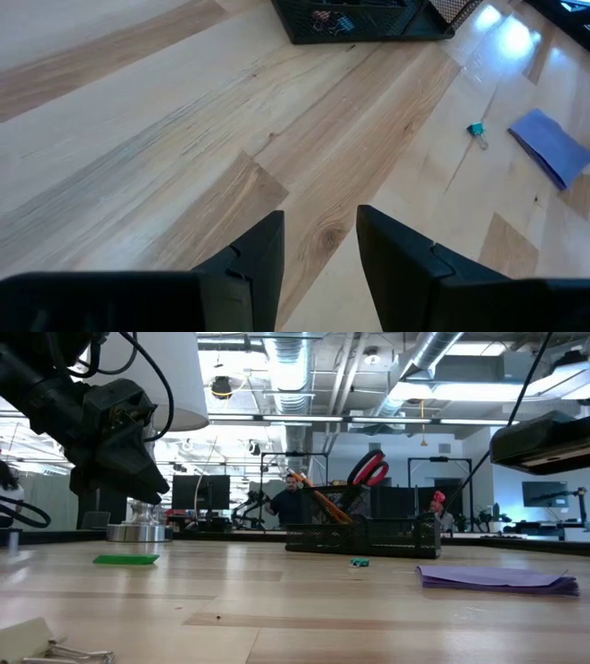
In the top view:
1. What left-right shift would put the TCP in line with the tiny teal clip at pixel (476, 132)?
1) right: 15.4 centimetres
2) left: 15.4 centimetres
1) right: 15.4 centimetres
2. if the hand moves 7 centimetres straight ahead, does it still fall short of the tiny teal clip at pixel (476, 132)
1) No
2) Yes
2) Yes
